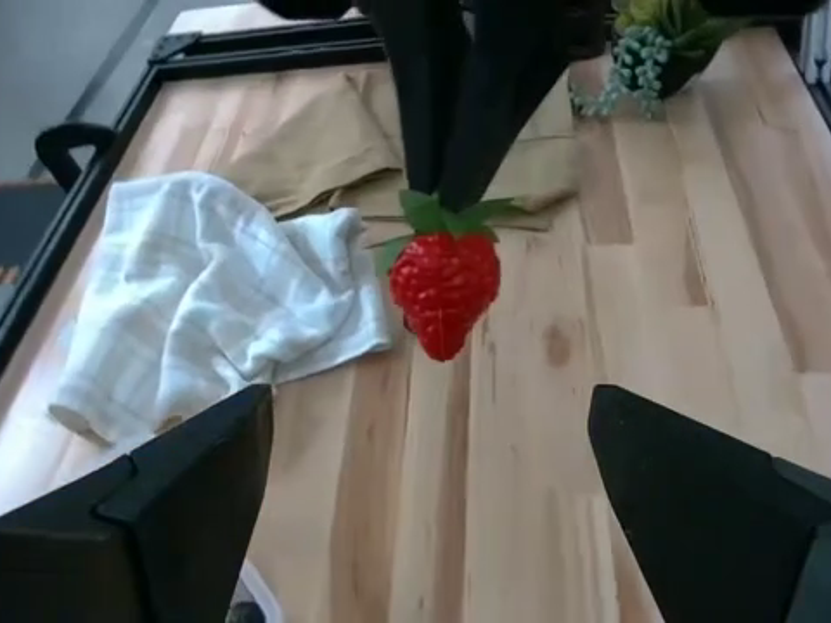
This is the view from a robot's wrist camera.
viewer distance to the red toy strawberry (meters) ... 0.162
